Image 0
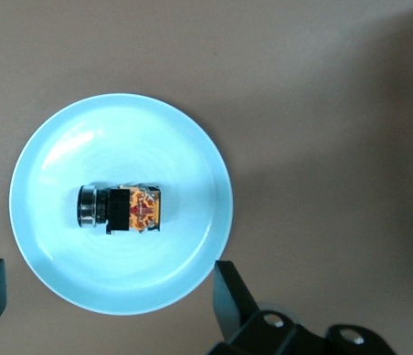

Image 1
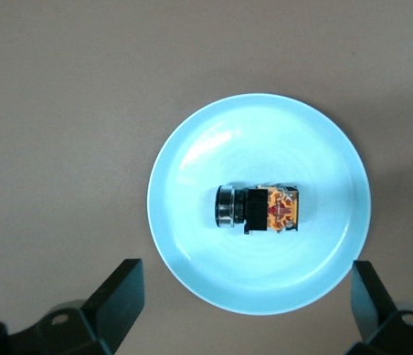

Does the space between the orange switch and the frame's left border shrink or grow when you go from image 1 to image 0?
shrink
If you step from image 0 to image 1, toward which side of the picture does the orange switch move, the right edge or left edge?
right edge
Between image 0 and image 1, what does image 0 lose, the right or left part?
left
